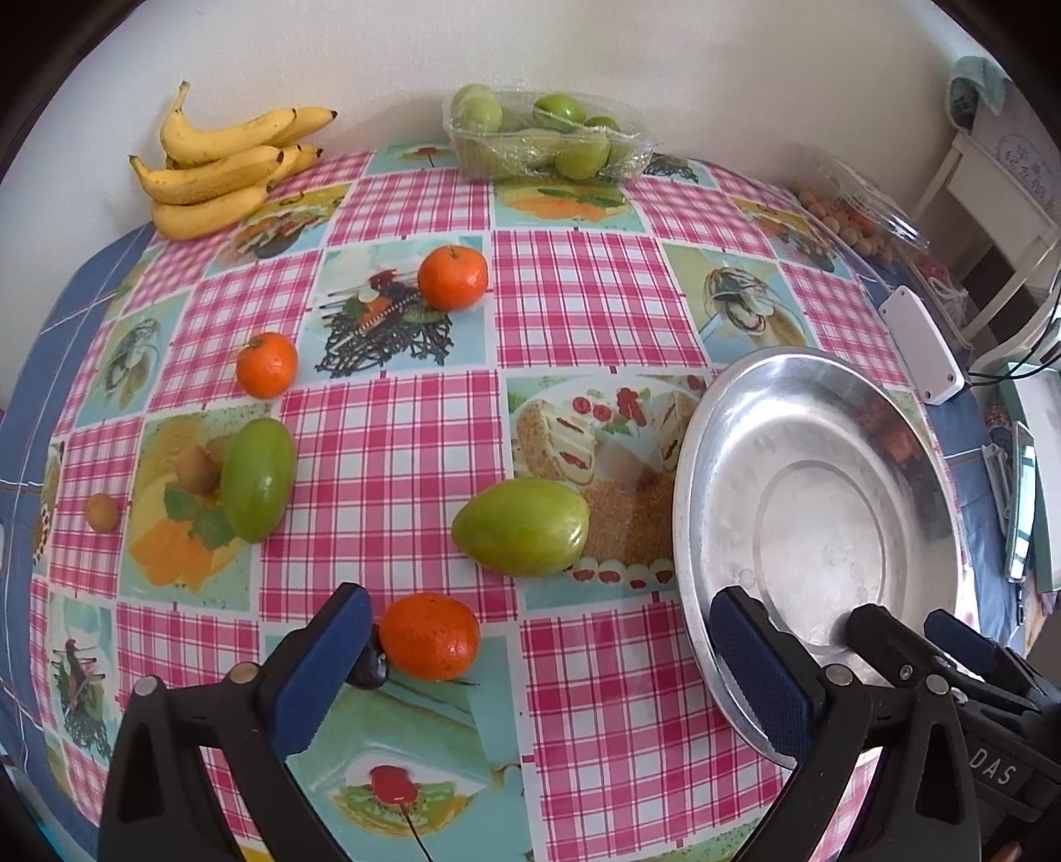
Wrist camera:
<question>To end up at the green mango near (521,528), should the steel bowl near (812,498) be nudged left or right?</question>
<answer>left</answer>
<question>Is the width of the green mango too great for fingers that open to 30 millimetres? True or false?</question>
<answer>true</answer>
